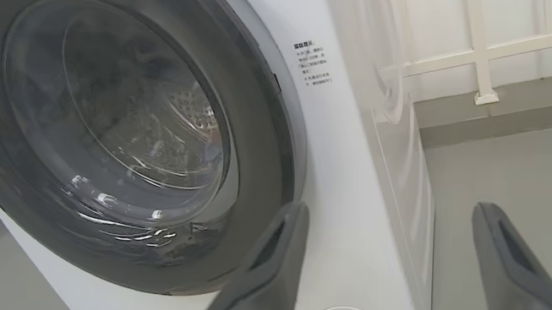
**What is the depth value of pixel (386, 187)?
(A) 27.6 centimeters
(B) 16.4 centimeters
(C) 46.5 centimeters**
C

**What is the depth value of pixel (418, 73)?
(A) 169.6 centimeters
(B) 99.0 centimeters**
B

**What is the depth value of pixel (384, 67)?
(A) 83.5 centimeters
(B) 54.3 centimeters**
B

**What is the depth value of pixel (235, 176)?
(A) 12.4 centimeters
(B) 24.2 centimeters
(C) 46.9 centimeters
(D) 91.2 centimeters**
C

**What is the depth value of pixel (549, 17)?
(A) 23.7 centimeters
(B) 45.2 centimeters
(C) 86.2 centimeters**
C

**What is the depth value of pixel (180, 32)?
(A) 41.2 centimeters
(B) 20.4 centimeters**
A

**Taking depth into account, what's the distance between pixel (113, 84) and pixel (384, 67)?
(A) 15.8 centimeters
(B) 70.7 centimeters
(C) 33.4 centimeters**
C

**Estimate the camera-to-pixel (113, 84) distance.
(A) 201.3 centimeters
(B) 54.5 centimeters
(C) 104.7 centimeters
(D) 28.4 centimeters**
B

